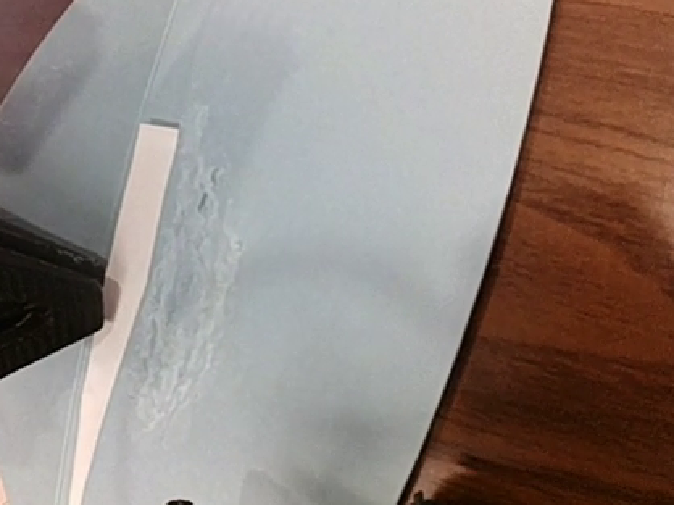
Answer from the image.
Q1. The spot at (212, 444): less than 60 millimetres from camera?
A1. no

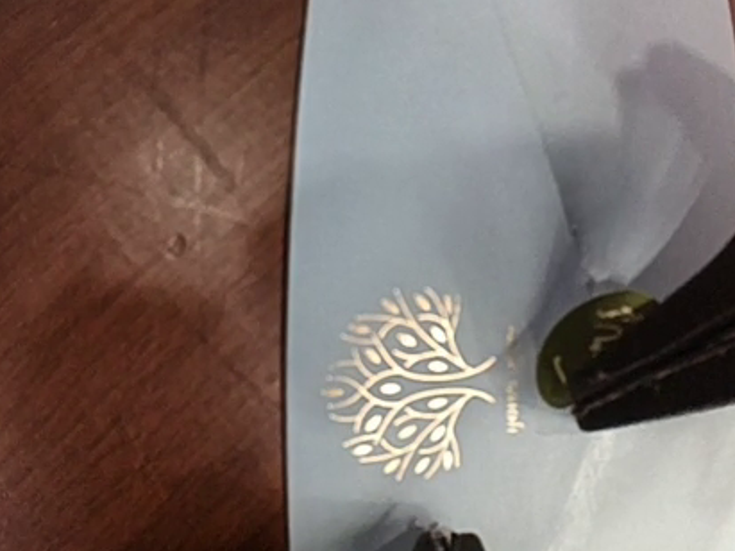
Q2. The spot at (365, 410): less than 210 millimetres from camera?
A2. yes

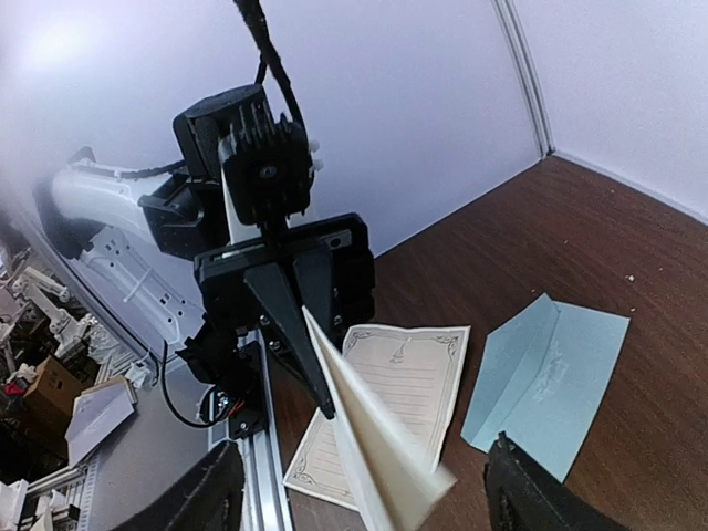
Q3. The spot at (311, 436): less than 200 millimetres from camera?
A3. no

